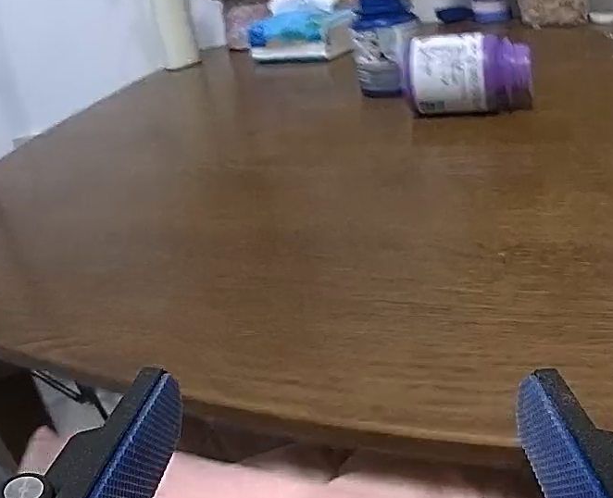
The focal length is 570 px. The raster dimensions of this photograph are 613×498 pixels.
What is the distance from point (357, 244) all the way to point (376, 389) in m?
0.107

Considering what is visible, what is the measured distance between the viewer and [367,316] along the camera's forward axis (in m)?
0.245

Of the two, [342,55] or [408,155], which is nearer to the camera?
[408,155]

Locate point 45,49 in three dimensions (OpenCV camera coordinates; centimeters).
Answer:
(-64.9, -47.8, 123.4)

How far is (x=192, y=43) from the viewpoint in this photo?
87.1 cm

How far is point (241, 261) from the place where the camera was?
0.309 m

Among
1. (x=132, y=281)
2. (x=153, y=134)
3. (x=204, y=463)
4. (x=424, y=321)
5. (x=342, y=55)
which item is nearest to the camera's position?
(x=424, y=321)

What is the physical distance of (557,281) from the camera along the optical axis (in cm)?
23.4

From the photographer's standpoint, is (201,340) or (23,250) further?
(23,250)

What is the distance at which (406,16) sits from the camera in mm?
479

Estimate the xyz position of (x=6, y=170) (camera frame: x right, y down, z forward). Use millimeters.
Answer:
(-347, -85, 588)

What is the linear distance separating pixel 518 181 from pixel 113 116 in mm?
537

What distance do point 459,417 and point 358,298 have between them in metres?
0.085

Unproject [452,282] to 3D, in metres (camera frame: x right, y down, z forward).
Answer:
(0.066, 0.016, 0.252)

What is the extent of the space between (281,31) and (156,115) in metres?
0.206

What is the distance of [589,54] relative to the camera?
540mm

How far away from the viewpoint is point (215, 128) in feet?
1.761

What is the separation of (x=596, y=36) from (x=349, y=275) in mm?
549

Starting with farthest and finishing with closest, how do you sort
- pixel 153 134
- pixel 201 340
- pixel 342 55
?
pixel 342 55
pixel 153 134
pixel 201 340

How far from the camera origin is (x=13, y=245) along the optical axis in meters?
0.398

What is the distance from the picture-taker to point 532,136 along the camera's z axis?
0.375 m

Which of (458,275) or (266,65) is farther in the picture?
(266,65)

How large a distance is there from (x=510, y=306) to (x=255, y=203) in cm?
19.2
